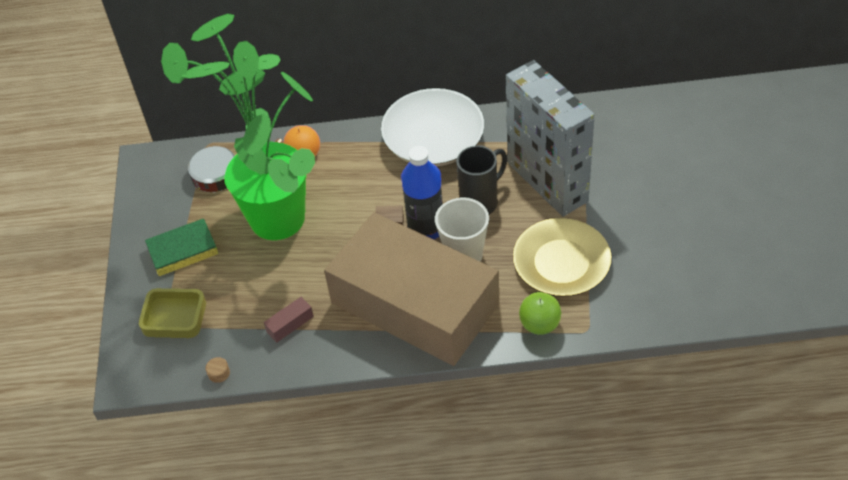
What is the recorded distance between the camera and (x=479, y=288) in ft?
5.760

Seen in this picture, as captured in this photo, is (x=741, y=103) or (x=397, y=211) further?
(x=741, y=103)

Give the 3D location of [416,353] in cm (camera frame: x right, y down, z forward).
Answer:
(-1.2, 17.6, 179.8)

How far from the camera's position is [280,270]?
1.916 metres

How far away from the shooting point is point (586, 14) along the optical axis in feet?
7.502

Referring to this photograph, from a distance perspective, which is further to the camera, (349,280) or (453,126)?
(453,126)

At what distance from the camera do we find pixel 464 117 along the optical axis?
81.98 inches

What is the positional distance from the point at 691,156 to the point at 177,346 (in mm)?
929

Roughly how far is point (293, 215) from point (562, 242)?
44.6 cm

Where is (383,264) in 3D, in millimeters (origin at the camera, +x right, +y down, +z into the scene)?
(-63, 38, 1796)

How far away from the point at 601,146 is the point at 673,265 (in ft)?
0.927

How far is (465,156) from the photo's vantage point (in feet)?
6.307

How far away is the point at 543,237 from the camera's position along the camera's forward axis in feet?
6.268

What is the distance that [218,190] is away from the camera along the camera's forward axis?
6.645 ft

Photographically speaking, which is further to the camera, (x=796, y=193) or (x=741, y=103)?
(x=741, y=103)

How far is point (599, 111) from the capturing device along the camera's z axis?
2.094 meters

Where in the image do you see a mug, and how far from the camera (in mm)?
[480, 175], 1875 mm

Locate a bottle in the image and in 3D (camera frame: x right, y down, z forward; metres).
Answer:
[421,193], at (-0.004, -0.074, 1.838)

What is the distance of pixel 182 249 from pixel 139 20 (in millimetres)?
528
